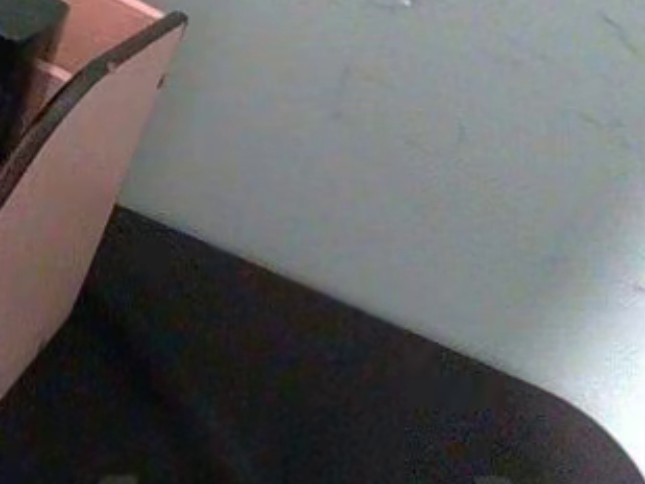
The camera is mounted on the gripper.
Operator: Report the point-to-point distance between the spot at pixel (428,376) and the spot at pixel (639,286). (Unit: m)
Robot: roughly 0.118 m
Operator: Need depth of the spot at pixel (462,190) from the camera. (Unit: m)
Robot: roughly 0.410 m
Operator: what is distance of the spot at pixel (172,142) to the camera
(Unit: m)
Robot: roughly 0.406 m
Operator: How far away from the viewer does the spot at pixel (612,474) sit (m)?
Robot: roughly 0.429 m
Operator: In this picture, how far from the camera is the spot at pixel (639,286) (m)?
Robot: roughly 0.430 m
